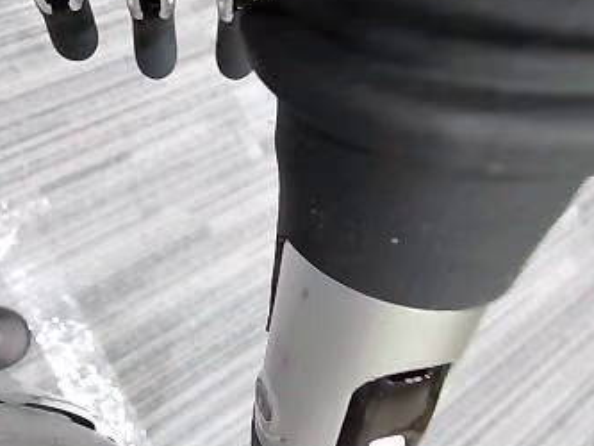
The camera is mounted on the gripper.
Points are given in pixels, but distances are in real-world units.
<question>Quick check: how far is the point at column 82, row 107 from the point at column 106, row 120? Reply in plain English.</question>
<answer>The vector from the point at column 82, row 107 to the point at column 106, row 120 has a length of 2.7 centimetres.</answer>
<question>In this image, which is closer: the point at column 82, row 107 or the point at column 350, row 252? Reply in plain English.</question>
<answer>Between the point at column 82, row 107 and the point at column 350, row 252, the one more in the foreground is the point at column 350, row 252.</answer>
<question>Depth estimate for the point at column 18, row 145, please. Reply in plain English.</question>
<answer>The camera's distance to the point at column 18, row 145 comes out to 50.7 centimetres.</answer>
